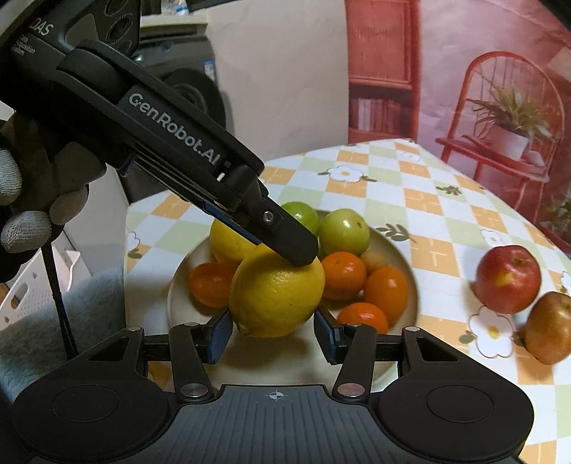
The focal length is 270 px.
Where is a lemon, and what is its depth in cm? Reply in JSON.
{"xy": [274, 297], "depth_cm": 13.6}
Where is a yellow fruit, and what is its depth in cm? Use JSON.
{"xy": [228, 247], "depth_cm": 20.8}
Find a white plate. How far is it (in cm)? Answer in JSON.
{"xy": [292, 359], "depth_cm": 17.4}
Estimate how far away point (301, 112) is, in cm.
103.3
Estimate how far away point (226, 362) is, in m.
0.176
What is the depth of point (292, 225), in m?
0.126
